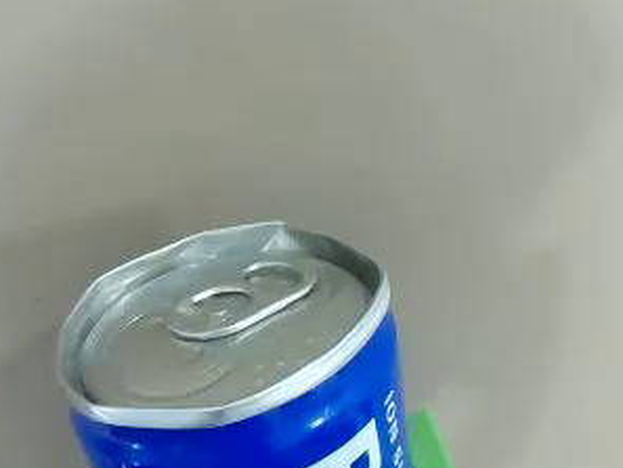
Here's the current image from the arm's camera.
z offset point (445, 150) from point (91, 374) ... 1.9 in
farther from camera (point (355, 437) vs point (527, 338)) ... point (527, 338)
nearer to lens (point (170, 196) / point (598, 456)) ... point (170, 196)
